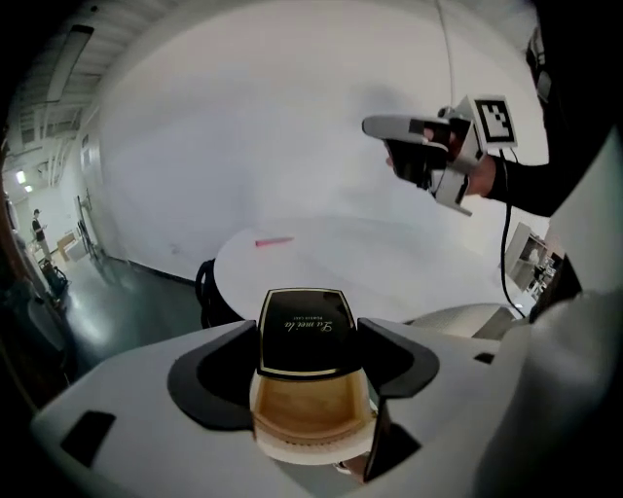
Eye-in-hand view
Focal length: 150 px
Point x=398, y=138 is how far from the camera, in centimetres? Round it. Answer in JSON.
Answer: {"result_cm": 14}
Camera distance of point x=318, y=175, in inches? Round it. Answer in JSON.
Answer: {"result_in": 25}
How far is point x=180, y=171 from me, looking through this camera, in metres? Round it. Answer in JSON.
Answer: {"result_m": 0.67}
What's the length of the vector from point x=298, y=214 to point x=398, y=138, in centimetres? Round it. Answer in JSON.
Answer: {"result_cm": 63}
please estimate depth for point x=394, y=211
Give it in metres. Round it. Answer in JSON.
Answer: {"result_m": 0.67}
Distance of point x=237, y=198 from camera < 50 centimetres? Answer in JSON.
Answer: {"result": false}
